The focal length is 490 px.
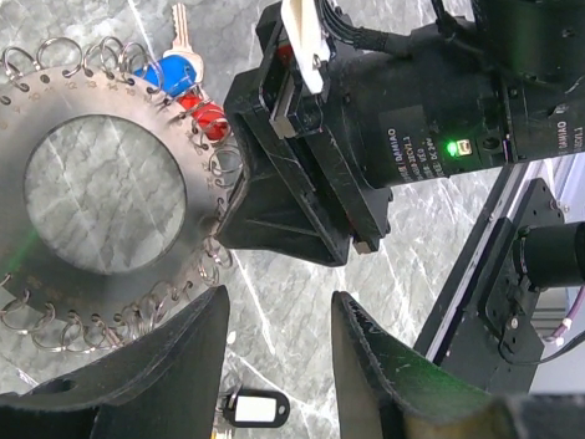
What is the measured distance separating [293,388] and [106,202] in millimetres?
165

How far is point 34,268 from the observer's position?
0.237 meters

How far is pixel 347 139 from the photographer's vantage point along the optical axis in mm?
188

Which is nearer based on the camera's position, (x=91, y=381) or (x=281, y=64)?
(x=91, y=381)

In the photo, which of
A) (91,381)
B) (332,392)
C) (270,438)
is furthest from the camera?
(332,392)

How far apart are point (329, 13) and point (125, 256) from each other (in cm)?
16.5

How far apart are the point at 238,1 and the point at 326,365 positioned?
0.258m

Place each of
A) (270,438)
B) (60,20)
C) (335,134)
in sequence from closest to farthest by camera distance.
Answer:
(335,134), (60,20), (270,438)

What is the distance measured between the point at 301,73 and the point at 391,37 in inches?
1.72

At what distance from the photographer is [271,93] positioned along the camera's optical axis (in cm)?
17.5

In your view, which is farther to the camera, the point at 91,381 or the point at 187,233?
the point at 187,233

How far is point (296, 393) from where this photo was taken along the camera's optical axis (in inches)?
12.41

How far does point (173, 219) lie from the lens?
28.5cm

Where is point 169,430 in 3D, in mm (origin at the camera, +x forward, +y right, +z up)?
(86, -22, -38)

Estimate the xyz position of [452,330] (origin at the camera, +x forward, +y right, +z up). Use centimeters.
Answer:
(42.5, 14.2, -9.8)

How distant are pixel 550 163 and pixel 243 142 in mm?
501

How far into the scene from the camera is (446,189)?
17.68 inches

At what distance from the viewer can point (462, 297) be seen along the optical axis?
439mm

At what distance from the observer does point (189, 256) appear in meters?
0.287

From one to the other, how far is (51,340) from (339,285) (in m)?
0.192

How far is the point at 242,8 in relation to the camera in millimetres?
342

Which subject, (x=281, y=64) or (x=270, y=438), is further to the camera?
(x=270, y=438)

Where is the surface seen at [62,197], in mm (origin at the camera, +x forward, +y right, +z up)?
(251, -118, 11)
